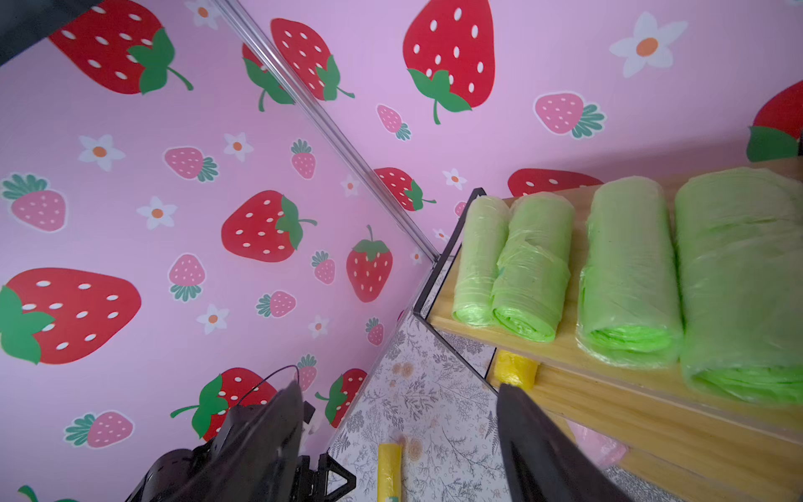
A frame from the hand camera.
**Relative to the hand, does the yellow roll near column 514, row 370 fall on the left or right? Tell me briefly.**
The yellow roll near column 514, row 370? right.

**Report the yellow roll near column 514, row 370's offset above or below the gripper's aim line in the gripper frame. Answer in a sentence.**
Go 8.8 inches down.

